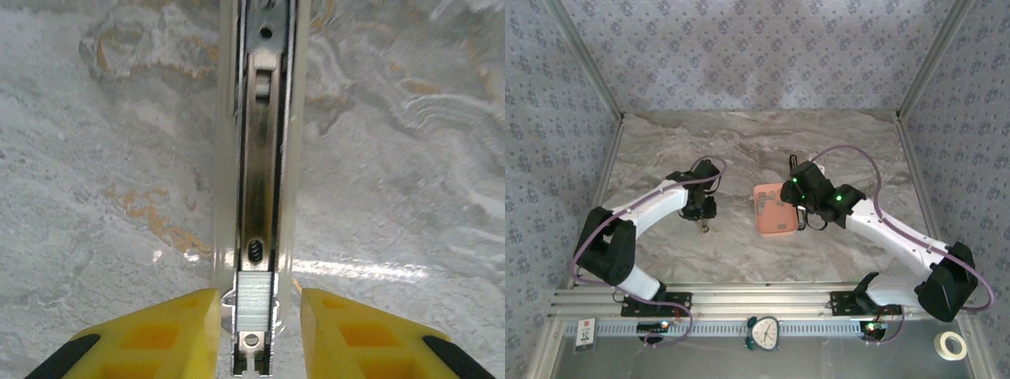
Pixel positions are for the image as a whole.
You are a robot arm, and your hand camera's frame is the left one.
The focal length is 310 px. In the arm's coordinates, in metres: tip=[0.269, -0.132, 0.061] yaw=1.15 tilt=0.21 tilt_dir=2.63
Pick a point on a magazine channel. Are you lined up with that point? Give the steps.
Magazine channel: at (264, 205)
Going straight down, the gripper lands at: (260, 284)
Offset right in the image ≈ 0.002 m
Offset up in the image ≈ 0.027 m
Image right, in the arm's axes = (cos(yaw), sin(yaw)) = (cos(1.15), sin(1.15)) = (0.408, 0.913)
Image up, in the arm's axes = (-sin(yaw), cos(yaw)) = (-0.913, 0.408)
Move = offset right * image right + offset up * image up = 0.002 * (0.408, 0.913) + 0.027 * (-0.913, 0.408) = (-0.024, 0.013) m
Goal = tip + move = (0.269, -0.132) + (-0.024, 0.013) = (0.245, -0.119) m
Length of the move = sqrt((-0.024)^2 + 0.013^2) = 0.027 m
Lined up (within 0.02 m)? 0.027 >= 0.02, so no
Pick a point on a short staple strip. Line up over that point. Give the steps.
Short staple strip: at (254, 301)
Going straight down, the gripper lands at: (260, 284)
Offset right in the image ≈ -0.003 m
Offset up in the image ≈ -0.007 m
Image right, in the arm's axes = (cos(yaw), sin(yaw)) = (cos(1.15), sin(1.15)) = (0.408, 0.913)
Image up, in the arm's axes = (-sin(yaw), cos(yaw)) = (-0.913, 0.408)
Move = offset right * image right + offset up * image up = -0.003 * (0.408, 0.913) + (-0.007) * (-0.913, 0.408) = (0.005, -0.006) m
Goal = tip + move = (0.269, -0.132) + (0.005, -0.006) = (0.274, -0.138) m
Length of the move = sqrt(0.005^2 + (-0.006)^2) = 0.008 m
Already lined up (within 0.02 m)? 0.008 < 0.02, so yes
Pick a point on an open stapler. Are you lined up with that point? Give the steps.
Open stapler: at (264, 158)
Going straight down, the gripper lands at: (260, 284)
Offset right in the image ≈ 0.002 m
Offset up in the image ≈ 0.042 m
Image right, in the arm's axes = (cos(yaw), sin(yaw)) = (cos(1.15), sin(1.15)) = (0.408, 0.913)
Image up, in the arm's axes = (-sin(yaw), cos(yaw)) = (-0.913, 0.408)
Move = offset right * image right + offset up * image up = 0.002 * (0.408, 0.913) + 0.042 * (-0.913, 0.408) = (-0.038, 0.019) m
Goal = tip + move = (0.269, -0.132) + (-0.038, 0.019) = (0.231, -0.113) m
Length of the move = sqrt((-0.038)^2 + 0.019^2) = 0.042 m
Lined up (within 0.02 m)? 0.042 >= 0.02, so no
